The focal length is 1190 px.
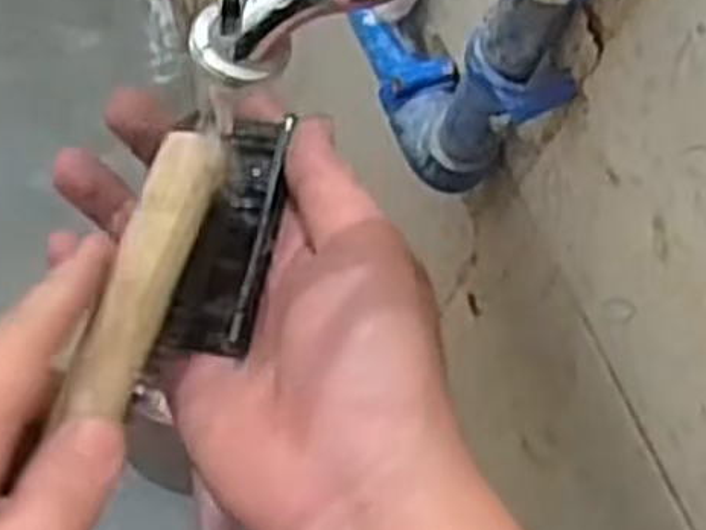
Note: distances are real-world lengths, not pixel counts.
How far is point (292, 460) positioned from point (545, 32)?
146 mm

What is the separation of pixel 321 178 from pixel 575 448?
0.170 meters

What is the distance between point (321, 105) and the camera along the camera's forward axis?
2.233 ft

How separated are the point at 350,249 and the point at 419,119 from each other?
11.1 centimetres

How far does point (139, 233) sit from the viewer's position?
38.3cm

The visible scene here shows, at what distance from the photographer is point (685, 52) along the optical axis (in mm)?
315

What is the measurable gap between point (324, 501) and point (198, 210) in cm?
10.0

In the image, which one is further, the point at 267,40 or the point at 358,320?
the point at 358,320

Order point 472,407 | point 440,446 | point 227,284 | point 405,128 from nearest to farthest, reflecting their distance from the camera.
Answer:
point 440,446
point 227,284
point 405,128
point 472,407

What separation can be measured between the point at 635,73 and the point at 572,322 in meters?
0.126

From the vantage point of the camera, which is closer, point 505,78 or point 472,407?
point 505,78

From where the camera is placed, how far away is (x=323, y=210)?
0.382 m

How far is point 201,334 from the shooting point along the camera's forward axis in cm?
39.9

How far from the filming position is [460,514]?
1.115 ft

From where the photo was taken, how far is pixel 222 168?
0.378m

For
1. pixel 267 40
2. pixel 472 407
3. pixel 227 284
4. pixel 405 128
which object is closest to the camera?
pixel 267 40

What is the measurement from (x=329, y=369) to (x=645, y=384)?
0.118 meters

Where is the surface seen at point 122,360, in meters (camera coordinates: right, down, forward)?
(-0.072, 0.030, 0.370)

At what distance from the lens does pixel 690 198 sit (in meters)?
0.340

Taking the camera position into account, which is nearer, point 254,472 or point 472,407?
point 254,472

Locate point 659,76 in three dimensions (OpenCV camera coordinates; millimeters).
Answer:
(84, -52, 332)

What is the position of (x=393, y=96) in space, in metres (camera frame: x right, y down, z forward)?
(0.016, -0.065, 0.462)

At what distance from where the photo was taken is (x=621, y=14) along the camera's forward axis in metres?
0.339
